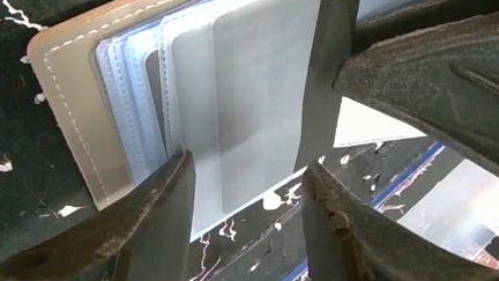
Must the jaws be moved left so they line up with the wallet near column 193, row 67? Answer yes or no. Yes
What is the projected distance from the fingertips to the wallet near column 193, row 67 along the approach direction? Estimated 0.009 m.
